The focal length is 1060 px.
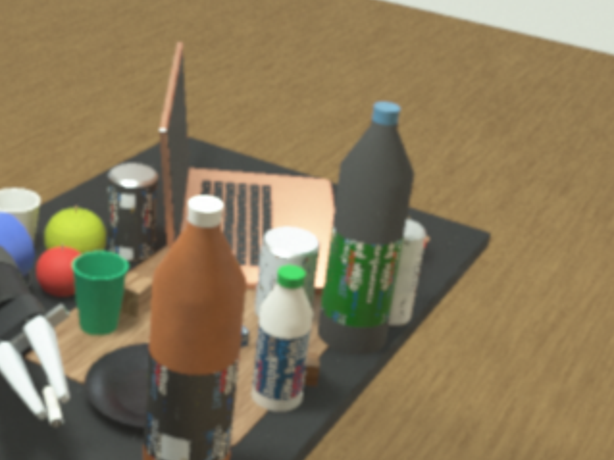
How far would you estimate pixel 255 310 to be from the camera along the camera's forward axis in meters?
1.367

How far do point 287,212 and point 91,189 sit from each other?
311 millimetres

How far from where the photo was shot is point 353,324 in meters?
1.294

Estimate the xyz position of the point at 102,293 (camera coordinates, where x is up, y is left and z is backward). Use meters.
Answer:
(-0.076, 0.242, -1.248)

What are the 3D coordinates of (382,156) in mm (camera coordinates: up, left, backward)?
(83, -85, -1207)

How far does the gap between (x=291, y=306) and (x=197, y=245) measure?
22.4cm

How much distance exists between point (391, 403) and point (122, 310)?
1420mm

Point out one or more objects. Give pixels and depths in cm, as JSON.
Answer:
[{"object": "bottle", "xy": [281, 343], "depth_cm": 115.3}, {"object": "can", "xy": [131, 210], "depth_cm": 141.0}]

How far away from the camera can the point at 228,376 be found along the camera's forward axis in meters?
1.003

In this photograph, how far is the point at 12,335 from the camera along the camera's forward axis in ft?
3.374

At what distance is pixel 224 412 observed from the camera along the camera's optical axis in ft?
3.354

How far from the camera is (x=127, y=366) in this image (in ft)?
4.015

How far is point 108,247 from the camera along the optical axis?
57.17 inches

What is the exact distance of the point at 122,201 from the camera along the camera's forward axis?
4.607 feet
